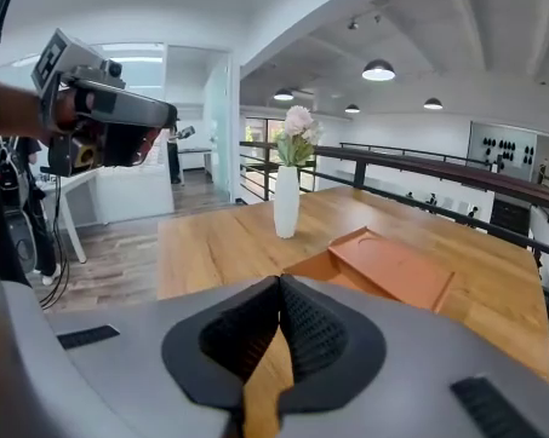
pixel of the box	column 398, row 266
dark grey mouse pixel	dark grey mouse not visible
